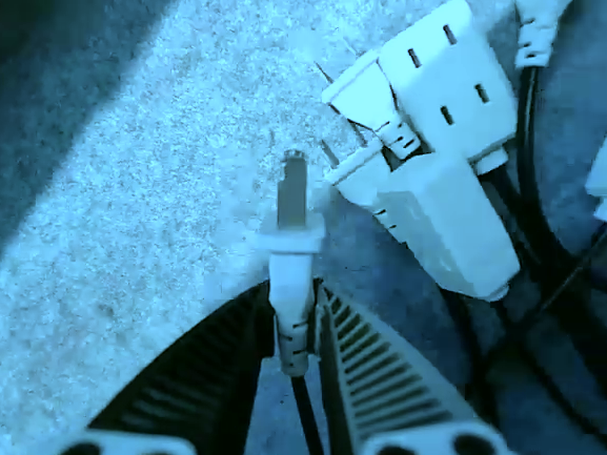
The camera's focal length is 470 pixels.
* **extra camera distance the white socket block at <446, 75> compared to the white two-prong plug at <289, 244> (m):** 0.038
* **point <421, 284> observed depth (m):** 0.178
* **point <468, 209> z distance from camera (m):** 0.145
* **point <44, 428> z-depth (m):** 0.227
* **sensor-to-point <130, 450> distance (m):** 0.074
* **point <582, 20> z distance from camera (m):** 0.152
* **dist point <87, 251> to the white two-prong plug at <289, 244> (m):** 0.128
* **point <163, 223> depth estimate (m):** 0.192
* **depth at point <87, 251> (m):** 0.201
